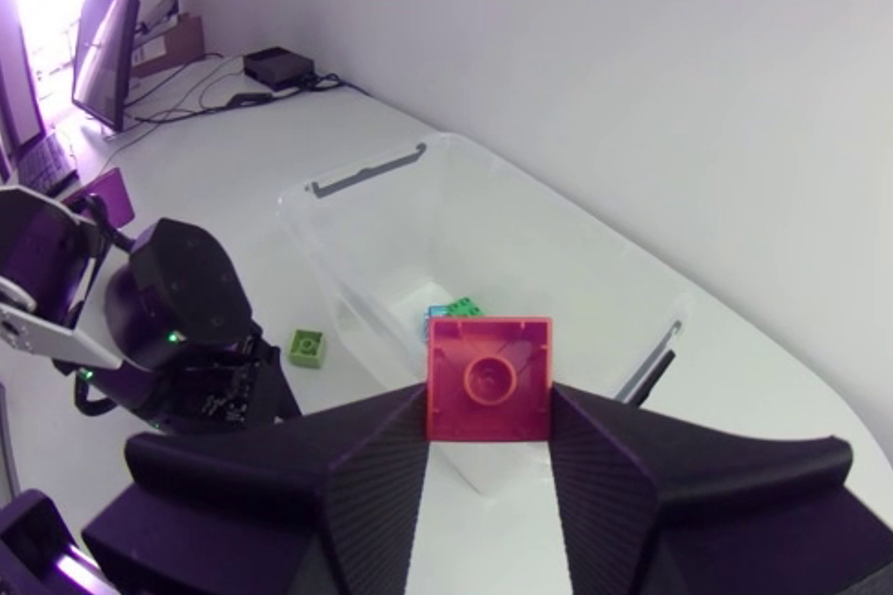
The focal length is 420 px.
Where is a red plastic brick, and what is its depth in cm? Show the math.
Pixel: (488, 358)
Edges: (488, 317), (488, 441)
Apparent span = 441 - 317 = 124 px
Actual span ≈ 3.0 cm
Distance = focal length × actual span / apparent span = 420 × 3.0 / 124 = 10.2 cm
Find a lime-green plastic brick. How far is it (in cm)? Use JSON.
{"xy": [310, 343], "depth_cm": 38.5}
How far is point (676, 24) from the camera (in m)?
0.41
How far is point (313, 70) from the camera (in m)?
0.89
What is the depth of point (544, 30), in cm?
53.4
